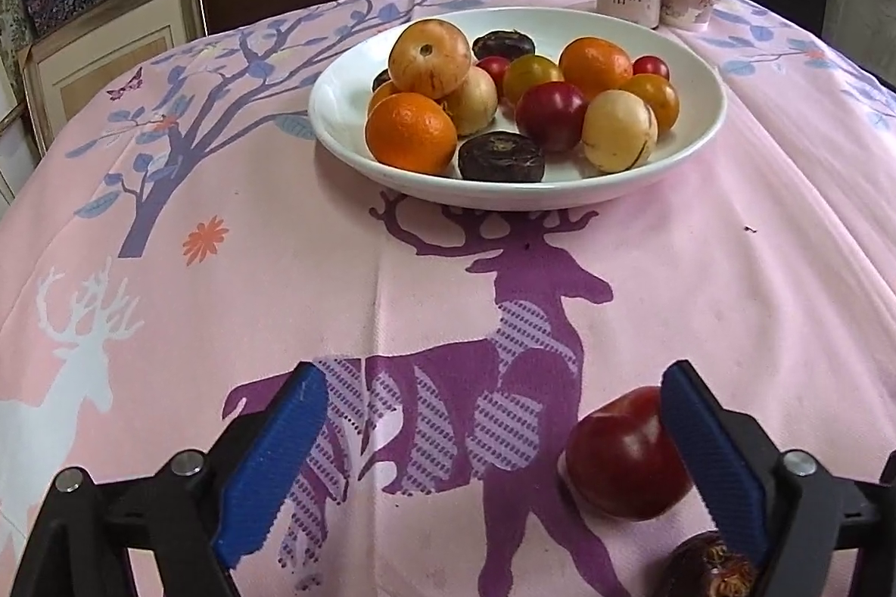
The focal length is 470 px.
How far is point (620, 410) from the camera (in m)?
0.124
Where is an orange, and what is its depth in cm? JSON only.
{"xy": [411, 130], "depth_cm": 20.3}
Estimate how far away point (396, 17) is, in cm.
44.2
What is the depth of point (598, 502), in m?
0.118
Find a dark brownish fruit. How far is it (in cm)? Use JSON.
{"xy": [699, 595], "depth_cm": 8.9}
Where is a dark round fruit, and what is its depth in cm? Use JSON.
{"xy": [502, 157], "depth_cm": 20.7}
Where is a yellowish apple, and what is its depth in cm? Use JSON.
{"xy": [430, 58], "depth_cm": 21.6}
